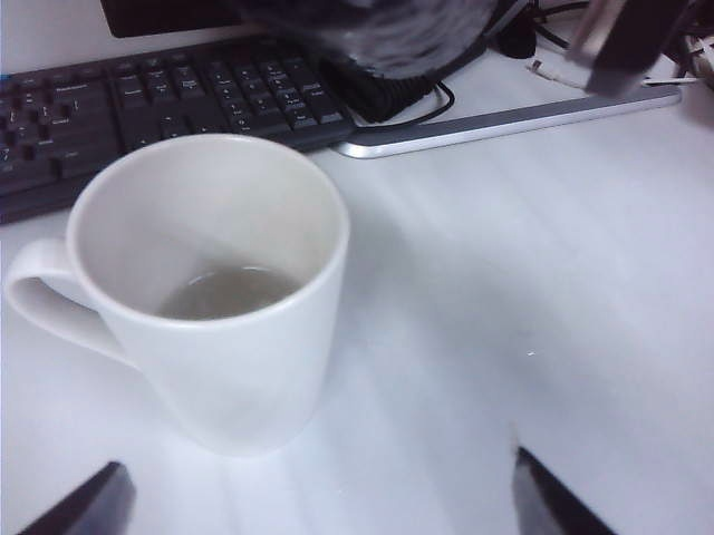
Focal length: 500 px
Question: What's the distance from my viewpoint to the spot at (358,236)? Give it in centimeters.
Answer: Close to 32.3 cm.

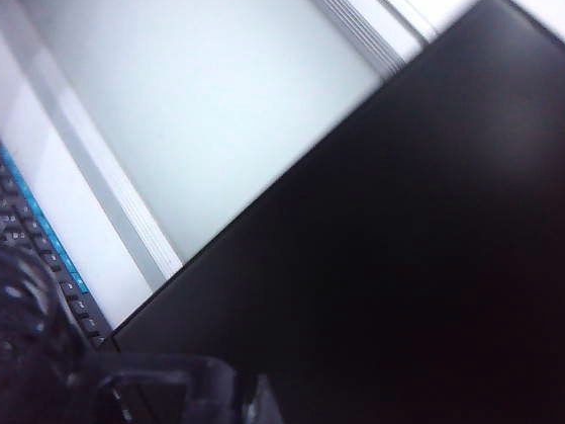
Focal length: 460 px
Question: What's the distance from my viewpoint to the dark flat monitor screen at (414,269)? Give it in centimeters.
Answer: Close to 22.3 cm.

